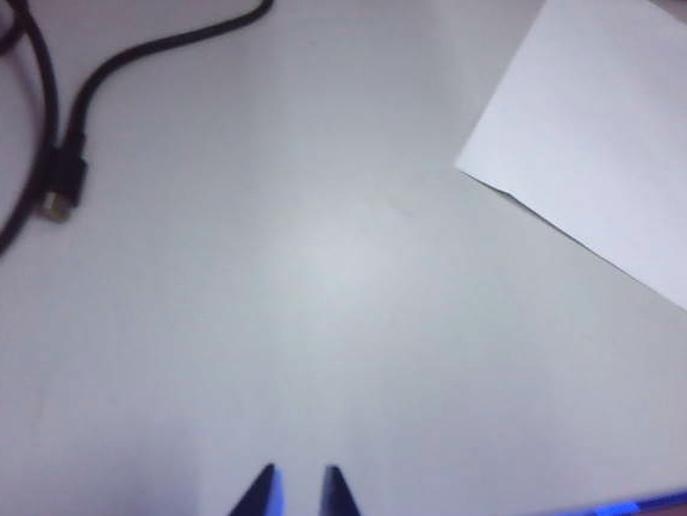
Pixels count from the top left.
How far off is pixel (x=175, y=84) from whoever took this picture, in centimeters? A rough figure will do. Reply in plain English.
The camera is separated from pixel (x=175, y=84) by 21 cm.

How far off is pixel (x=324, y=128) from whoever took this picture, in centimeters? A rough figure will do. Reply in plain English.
The camera is separated from pixel (x=324, y=128) by 22 cm.

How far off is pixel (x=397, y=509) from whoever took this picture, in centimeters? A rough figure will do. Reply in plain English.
The camera is separated from pixel (x=397, y=509) by 15 cm.

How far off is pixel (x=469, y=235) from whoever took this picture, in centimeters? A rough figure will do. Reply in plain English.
The camera is separated from pixel (x=469, y=235) by 22 cm.

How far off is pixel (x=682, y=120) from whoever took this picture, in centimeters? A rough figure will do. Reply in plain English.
The camera is separated from pixel (x=682, y=120) by 32 cm.

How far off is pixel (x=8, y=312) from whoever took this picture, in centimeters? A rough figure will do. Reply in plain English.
The camera is separated from pixel (x=8, y=312) by 15 cm.

